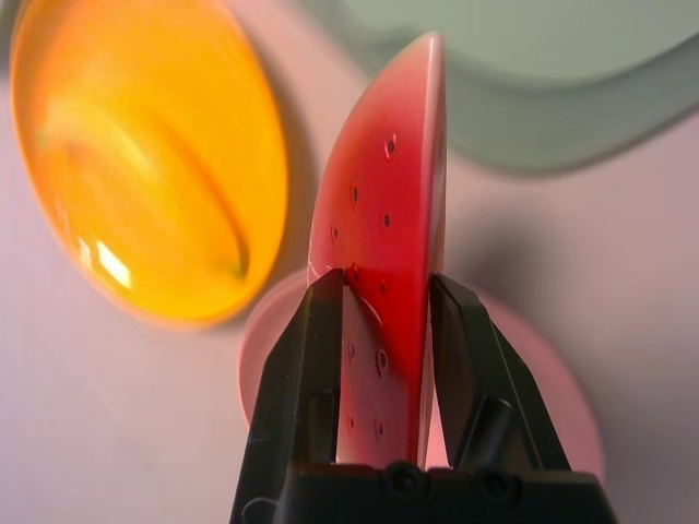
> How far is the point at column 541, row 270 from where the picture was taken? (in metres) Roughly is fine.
0.19
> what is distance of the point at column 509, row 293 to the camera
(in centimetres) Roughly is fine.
20
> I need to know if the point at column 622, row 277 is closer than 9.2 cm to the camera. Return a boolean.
false
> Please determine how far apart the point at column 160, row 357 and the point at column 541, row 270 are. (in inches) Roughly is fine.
11
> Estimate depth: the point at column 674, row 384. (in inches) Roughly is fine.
7
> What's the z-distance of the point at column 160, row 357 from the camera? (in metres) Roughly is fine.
0.34
